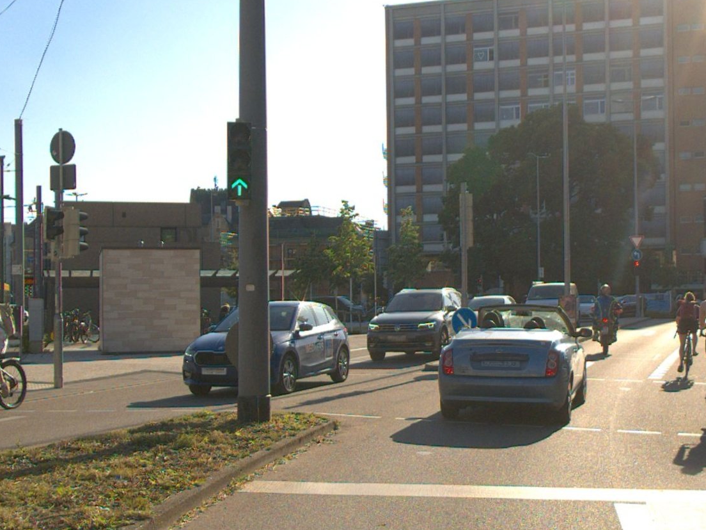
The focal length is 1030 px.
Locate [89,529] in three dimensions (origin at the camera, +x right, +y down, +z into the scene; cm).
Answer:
(-160, 152, 625)

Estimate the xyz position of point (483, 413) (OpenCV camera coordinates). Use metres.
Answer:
(1.71, 1.86, 13.50)

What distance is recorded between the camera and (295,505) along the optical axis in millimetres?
7576

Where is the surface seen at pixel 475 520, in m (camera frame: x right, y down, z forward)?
(0.86, 1.70, 7.17)

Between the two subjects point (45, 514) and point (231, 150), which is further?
point (231, 150)

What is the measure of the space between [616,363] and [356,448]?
1386 cm

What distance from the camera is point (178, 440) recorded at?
9.71 meters

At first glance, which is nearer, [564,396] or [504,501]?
[504,501]

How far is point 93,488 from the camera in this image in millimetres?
7537

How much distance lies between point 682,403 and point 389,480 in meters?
7.65

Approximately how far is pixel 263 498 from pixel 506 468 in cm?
258

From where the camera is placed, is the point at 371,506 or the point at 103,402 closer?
the point at 371,506

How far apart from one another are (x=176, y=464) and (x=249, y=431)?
216 cm

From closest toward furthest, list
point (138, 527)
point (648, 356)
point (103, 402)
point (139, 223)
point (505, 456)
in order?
1. point (138, 527)
2. point (505, 456)
3. point (103, 402)
4. point (648, 356)
5. point (139, 223)

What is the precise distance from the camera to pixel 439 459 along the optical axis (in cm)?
976

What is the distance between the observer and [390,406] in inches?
565

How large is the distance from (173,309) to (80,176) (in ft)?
34.6

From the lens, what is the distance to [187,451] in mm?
9259

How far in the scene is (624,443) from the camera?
35.6 ft

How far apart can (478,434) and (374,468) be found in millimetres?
2576

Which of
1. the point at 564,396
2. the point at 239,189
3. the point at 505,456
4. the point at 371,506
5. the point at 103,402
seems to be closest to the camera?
the point at 371,506

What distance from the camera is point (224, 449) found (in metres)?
9.44

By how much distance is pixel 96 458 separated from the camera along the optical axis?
28.5 feet
